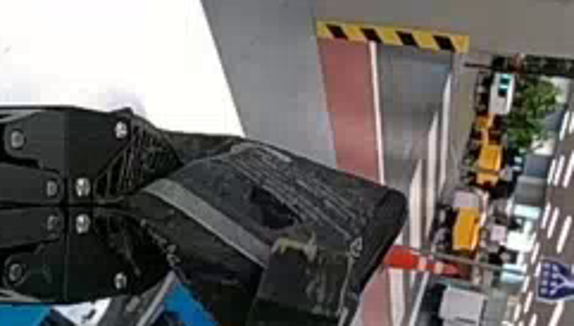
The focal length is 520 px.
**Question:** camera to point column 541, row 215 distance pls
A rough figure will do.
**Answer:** 263 inches.

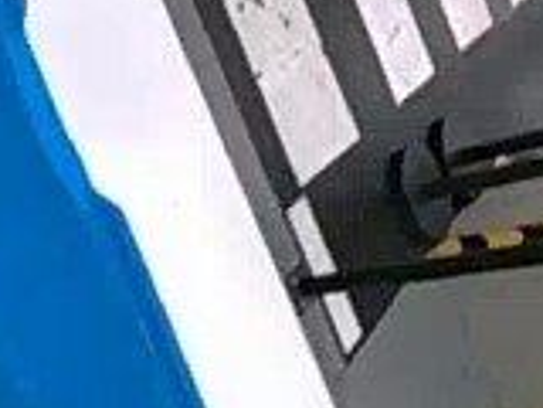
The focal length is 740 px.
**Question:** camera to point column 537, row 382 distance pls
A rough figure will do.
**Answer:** 99 inches.

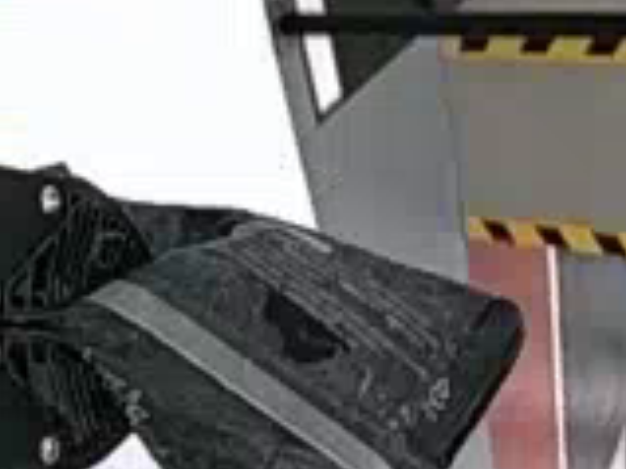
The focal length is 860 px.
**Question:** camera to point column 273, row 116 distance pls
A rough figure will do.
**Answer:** 22 inches.

